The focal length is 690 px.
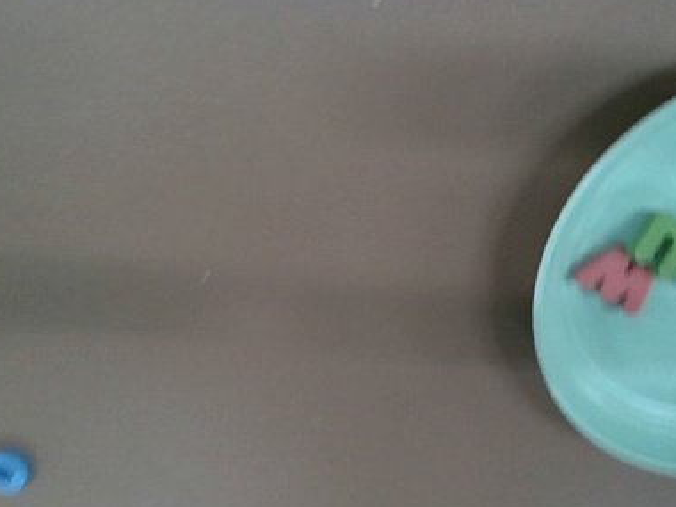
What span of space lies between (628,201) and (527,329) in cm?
7.7

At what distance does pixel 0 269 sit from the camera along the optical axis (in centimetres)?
33.4

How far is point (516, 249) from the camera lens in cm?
31.2

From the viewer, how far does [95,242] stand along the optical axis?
1.068ft

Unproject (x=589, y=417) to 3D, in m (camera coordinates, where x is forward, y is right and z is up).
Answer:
(0.319, 0.122, -0.079)

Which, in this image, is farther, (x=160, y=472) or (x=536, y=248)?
(x=160, y=472)

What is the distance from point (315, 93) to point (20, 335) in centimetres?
19.2

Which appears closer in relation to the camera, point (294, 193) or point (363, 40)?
point (363, 40)

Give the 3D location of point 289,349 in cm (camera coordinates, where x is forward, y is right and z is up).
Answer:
(34.1, -2.4, -4.8)

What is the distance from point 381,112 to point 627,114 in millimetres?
102

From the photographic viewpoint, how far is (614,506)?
368 mm

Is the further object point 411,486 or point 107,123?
point 411,486

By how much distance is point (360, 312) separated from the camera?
0.33 metres

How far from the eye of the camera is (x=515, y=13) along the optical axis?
0.27 metres

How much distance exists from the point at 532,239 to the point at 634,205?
0.04 metres

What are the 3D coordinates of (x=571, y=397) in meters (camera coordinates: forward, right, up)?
(0.315, 0.111, -0.068)

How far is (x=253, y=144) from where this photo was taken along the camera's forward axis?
30.2 centimetres

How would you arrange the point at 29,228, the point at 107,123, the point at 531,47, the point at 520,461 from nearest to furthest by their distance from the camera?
the point at 531,47 → the point at 107,123 → the point at 29,228 → the point at 520,461

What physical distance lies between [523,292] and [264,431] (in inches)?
6.08

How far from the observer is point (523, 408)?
1.137 ft

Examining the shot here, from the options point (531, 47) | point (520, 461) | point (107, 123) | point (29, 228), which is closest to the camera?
point (531, 47)

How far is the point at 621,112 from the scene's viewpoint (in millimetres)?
285

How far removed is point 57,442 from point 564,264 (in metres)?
0.28
